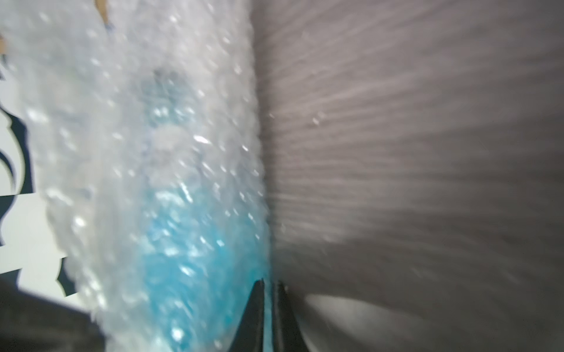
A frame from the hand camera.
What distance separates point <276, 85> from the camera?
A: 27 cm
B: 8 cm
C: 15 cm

B

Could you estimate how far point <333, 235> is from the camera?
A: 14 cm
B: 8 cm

B

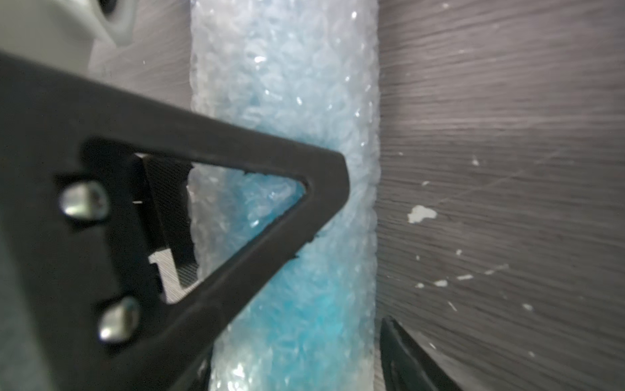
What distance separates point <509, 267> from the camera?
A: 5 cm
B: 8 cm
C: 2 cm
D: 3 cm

B

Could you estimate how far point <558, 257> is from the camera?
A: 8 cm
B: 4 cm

A

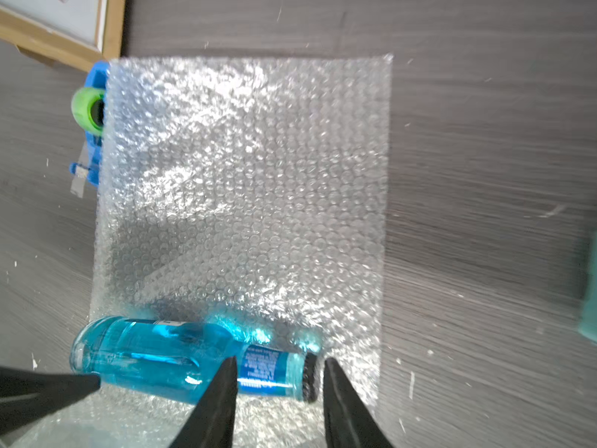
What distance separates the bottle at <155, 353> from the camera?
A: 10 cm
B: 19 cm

B

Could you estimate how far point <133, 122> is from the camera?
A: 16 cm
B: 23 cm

B

